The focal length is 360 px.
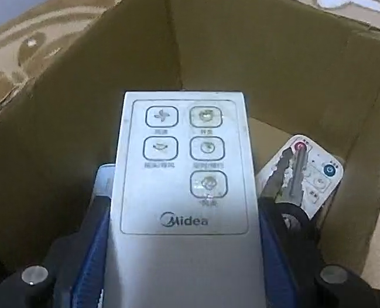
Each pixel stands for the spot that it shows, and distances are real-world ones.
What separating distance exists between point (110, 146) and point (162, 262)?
0.130 m

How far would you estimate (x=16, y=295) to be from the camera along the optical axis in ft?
0.226

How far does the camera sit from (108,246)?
0.359 ft

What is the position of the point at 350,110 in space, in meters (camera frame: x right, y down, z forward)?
(0.095, -0.024, 0.198)

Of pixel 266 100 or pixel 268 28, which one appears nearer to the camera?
pixel 268 28

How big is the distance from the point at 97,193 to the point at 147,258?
0.107 metres

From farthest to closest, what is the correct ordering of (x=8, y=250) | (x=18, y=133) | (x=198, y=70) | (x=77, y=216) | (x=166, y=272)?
(x=198, y=70) > (x=77, y=216) > (x=8, y=250) > (x=18, y=133) > (x=166, y=272)

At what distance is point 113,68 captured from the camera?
192 millimetres

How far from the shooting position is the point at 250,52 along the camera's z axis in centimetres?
21.1

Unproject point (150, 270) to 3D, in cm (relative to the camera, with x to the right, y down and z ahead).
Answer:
(-1.2, 3.6, 10.6)

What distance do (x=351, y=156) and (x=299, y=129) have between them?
4.5 centimetres

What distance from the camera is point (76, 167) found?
20.1 centimetres

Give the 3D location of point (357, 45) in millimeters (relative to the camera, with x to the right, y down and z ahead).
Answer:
(85, -53, 162)

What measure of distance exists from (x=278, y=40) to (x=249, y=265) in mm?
132

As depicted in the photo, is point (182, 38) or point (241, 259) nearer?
point (241, 259)

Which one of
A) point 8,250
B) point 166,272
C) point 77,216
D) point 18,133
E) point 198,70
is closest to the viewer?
point 166,272

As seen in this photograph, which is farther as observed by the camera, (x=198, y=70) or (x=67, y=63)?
(x=198, y=70)

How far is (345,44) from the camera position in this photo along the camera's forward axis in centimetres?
16.6

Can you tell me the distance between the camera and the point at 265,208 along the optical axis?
0.112 meters

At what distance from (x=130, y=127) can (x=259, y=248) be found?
0.063 metres

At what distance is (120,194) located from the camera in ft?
0.385

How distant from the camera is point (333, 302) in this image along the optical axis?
0.232 ft
